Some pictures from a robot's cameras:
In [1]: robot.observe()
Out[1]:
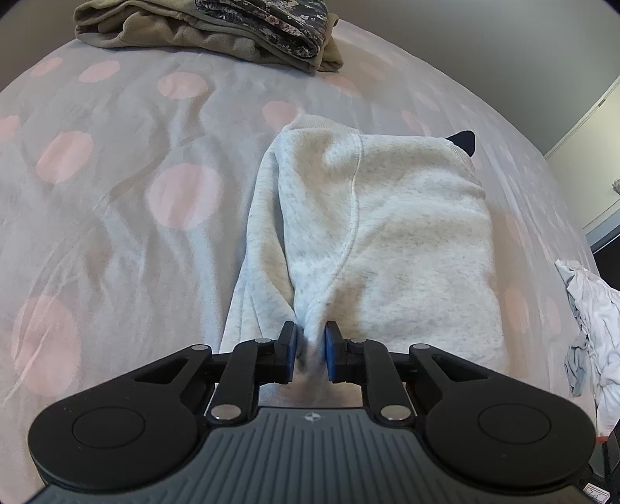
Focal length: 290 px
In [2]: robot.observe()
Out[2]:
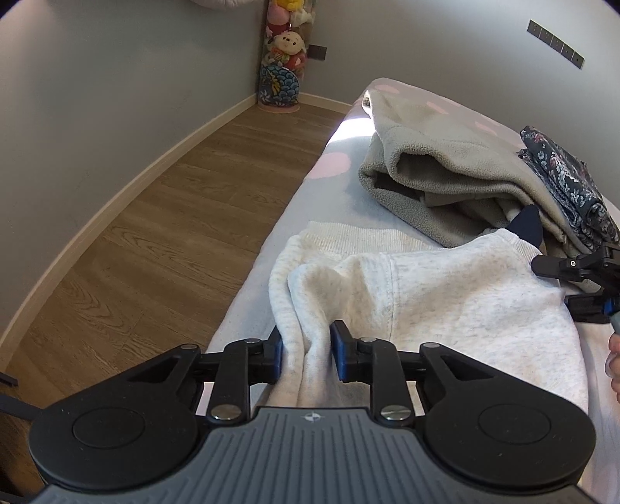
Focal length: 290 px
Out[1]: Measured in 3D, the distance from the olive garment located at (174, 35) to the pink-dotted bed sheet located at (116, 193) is 12.2 inches.
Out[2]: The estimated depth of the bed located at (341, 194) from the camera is 11.5 inches.
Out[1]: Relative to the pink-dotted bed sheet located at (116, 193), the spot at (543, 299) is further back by 8.0 inches.
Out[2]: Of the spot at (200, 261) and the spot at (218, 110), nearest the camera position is the spot at (200, 261).
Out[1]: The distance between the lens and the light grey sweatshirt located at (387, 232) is 7.1 inches.
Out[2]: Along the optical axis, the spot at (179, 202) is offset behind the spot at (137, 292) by 9.2 inches.
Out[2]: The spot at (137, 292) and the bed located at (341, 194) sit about 27.2 inches from each other.
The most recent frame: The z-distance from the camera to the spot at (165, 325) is 26.3 inches.
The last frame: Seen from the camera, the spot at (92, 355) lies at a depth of 22.1 inches.
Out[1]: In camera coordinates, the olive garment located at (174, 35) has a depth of 12.0 inches.
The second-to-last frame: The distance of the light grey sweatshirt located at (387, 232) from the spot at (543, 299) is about 17.6 inches.
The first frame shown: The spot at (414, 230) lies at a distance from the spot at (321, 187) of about 2.8 inches.
